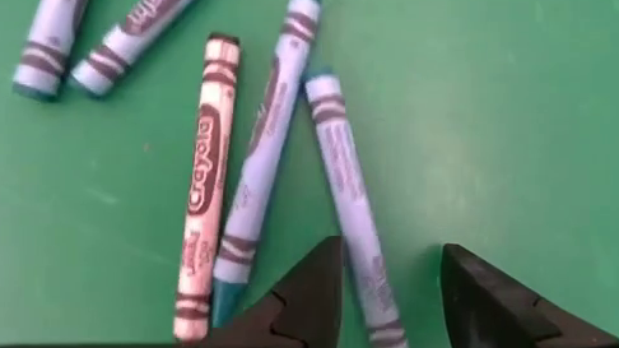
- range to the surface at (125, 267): 0.115 metres
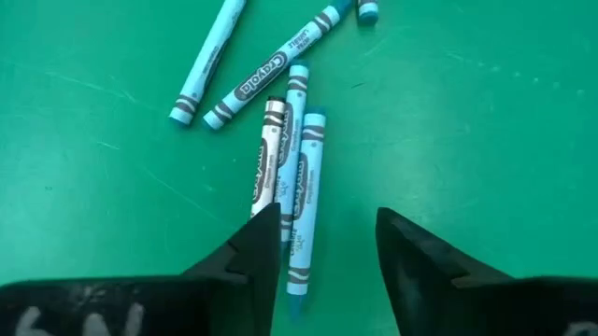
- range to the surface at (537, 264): 0.128 metres
